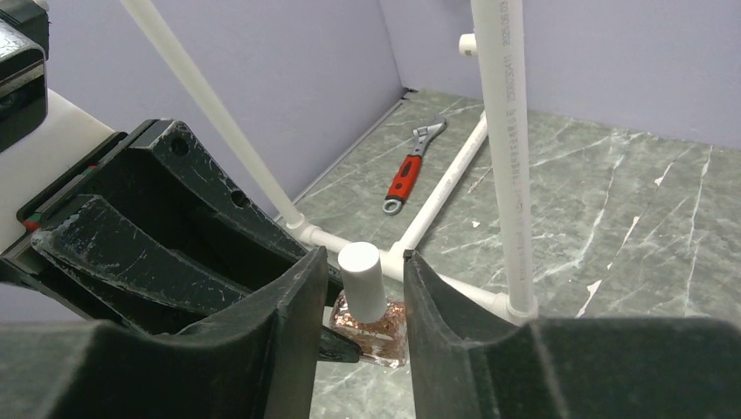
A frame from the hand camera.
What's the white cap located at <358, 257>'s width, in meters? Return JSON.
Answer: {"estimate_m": 0.015}
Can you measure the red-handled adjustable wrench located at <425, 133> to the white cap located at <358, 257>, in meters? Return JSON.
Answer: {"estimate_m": 0.623}
